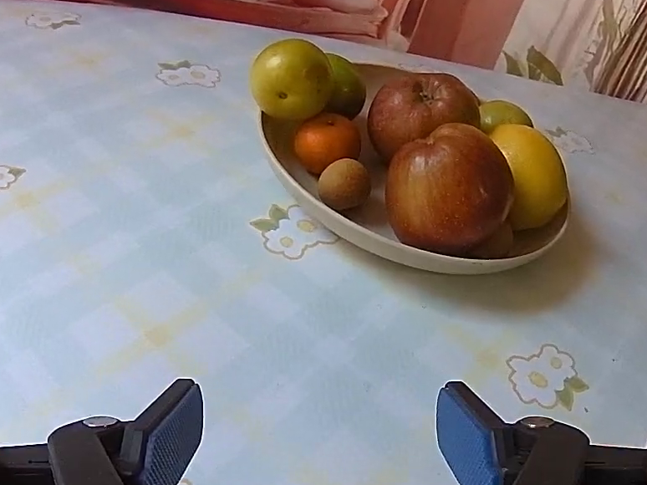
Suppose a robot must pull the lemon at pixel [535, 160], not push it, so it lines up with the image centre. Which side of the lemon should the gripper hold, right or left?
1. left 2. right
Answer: 1
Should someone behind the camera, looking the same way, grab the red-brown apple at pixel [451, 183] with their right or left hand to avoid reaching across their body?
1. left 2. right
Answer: 2
